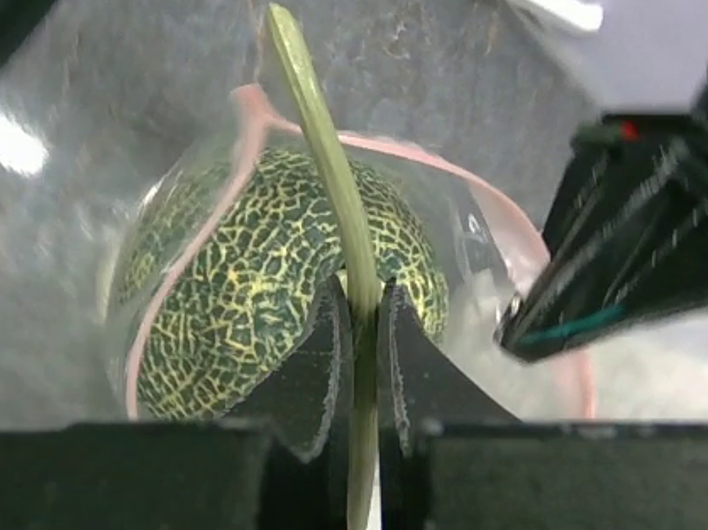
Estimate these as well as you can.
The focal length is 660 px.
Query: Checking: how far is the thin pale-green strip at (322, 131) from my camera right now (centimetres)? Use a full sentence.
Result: The depth of the thin pale-green strip at (322, 131) is 11.9 centimetres.
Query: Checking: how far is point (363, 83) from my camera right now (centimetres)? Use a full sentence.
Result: The depth of point (363, 83) is 56.1 centimetres.
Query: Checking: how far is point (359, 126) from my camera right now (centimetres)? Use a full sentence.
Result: The depth of point (359, 126) is 55.7 centimetres.
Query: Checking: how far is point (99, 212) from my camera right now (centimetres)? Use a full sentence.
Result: The depth of point (99, 212) is 43.3 centimetres.
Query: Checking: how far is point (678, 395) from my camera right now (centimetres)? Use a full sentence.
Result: The depth of point (678, 395) is 42.9 centimetres.
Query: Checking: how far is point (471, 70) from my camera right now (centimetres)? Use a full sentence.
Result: The depth of point (471, 70) is 64.1 centimetres.
